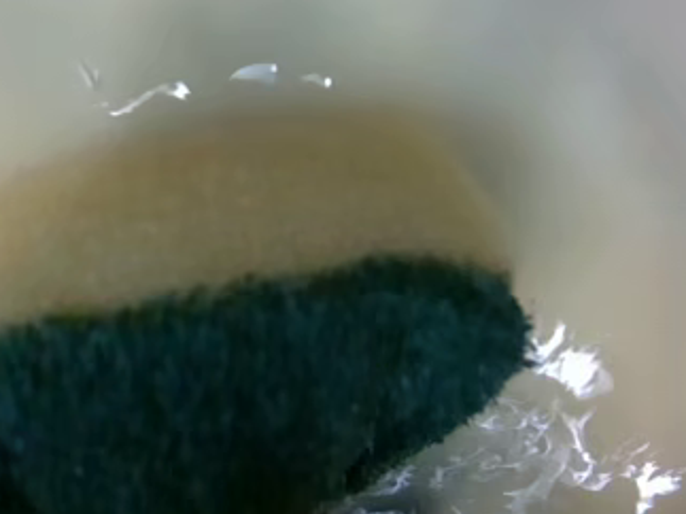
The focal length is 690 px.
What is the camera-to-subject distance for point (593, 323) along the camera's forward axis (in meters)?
0.093

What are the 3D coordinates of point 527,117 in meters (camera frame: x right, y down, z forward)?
(0.020, -0.015, 0.080)

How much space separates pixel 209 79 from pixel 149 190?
0.013 m

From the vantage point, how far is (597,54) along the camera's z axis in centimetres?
7.9

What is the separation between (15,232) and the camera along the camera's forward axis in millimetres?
68

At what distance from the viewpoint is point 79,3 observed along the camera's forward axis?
0.064 metres

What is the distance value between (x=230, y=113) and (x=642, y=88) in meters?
0.046

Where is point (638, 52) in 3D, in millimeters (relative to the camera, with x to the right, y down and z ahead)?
(32, -22, 81)

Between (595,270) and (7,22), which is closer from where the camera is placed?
(7,22)

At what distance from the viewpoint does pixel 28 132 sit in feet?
0.222

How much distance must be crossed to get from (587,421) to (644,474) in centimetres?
1.5

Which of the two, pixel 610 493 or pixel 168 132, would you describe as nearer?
pixel 168 132

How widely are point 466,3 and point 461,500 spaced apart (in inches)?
2.59

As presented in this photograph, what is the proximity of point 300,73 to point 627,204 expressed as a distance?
43 mm

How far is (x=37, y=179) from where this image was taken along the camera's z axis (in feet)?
0.227

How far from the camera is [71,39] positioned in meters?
0.065

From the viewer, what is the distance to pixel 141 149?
0.070m

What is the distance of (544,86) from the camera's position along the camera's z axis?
0.079 metres

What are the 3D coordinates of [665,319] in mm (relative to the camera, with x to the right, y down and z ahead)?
(41, 8, 96)

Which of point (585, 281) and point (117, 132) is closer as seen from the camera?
point (117, 132)
